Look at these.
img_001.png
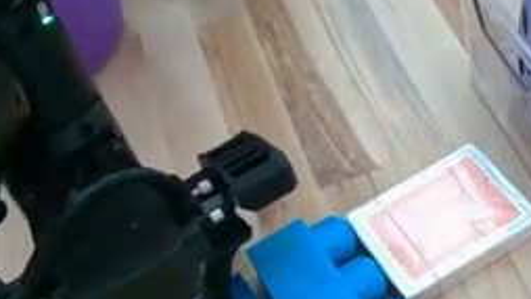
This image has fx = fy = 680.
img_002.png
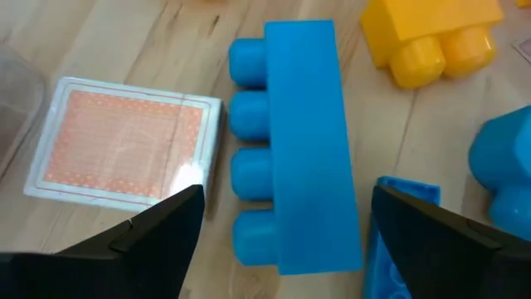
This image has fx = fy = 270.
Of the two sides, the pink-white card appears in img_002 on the left.
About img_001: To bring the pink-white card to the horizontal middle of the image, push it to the left.
